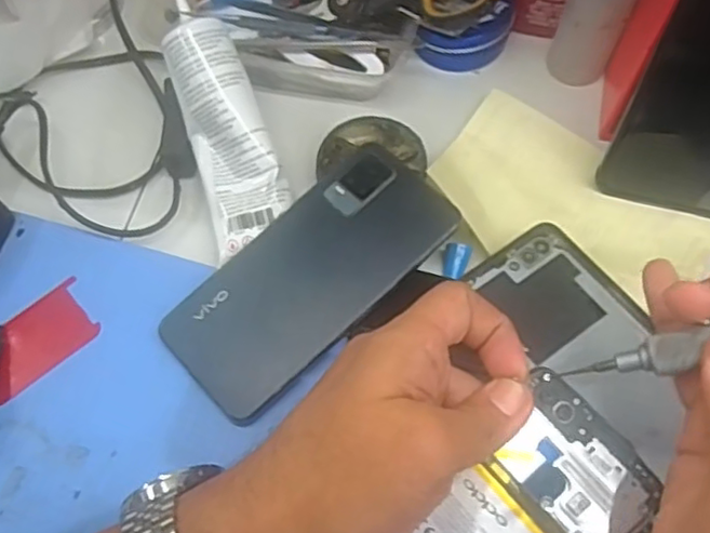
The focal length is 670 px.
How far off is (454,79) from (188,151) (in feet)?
0.573

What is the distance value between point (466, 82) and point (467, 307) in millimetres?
218

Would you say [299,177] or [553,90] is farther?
[553,90]

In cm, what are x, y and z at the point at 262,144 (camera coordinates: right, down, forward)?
(-5.2, -6.7, 37.3)

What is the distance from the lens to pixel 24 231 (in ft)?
1.244

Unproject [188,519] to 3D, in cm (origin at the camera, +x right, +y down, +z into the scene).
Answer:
(-5.8, 8.9, 22.7)

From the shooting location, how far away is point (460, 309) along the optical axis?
0.271 meters

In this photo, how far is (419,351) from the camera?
24.4cm

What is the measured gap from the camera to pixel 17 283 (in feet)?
1.186

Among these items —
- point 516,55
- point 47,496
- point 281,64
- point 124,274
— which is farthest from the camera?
point 516,55

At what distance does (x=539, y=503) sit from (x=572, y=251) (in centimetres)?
14.8

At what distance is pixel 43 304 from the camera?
1.170 feet

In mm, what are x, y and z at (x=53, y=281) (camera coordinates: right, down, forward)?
(-170, 8, 365)

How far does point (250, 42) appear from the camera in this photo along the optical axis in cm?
43.0

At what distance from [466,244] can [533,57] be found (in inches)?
6.03

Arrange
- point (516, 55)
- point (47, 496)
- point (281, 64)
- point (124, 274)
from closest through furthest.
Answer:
point (47, 496) < point (124, 274) < point (281, 64) < point (516, 55)

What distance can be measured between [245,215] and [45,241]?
119 mm

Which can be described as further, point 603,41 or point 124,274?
point 603,41

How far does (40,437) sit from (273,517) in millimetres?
169

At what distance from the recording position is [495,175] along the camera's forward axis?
40.3 centimetres

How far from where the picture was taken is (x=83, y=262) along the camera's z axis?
0.373 m

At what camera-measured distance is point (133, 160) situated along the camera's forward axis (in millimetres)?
407
